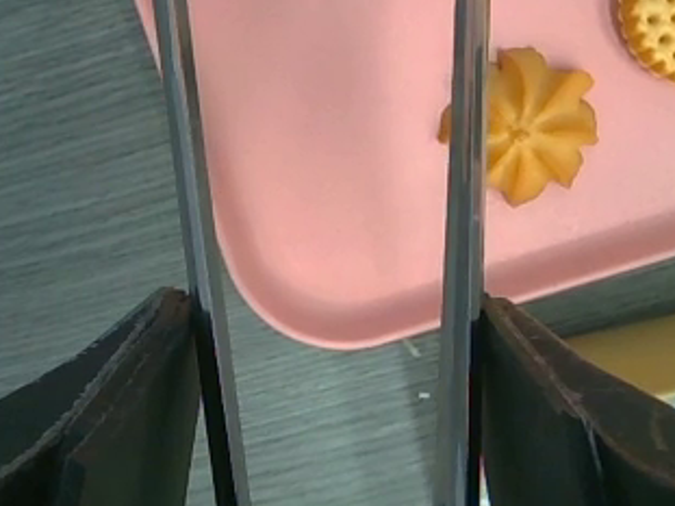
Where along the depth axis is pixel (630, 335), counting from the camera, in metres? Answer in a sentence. Seen from the camera, pixel (630, 335) lies at a depth of 0.246 m.
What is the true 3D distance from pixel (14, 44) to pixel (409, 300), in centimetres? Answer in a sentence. Measured in 3D, the distance from pixel (14, 44) to pixel (409, 300) is 13.4 cm.
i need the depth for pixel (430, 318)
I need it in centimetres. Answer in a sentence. The camera sees pixel (430, 318) at a depth of 24.3 cm.
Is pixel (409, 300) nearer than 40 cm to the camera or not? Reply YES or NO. YES.
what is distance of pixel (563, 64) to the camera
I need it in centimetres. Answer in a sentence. Pixel (563, 64) lies at roughly 23.4 cm from the camera.
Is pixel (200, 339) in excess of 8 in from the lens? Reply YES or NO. NO.
